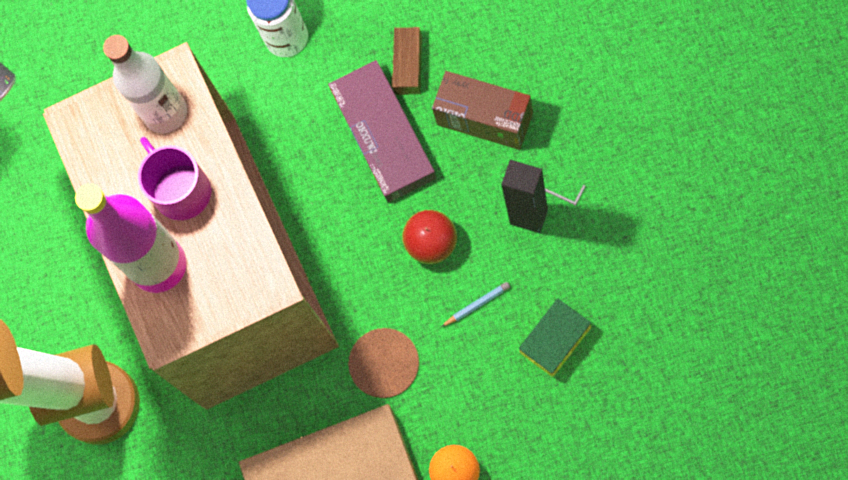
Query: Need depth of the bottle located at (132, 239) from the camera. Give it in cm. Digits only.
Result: 202
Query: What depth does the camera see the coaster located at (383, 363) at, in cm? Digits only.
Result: 245
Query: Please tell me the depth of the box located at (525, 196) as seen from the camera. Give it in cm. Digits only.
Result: 232
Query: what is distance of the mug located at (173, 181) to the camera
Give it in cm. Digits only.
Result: 225
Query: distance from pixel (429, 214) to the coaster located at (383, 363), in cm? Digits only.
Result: 22
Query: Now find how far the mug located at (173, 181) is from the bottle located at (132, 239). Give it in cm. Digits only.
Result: 24
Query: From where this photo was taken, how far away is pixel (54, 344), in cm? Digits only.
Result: 252
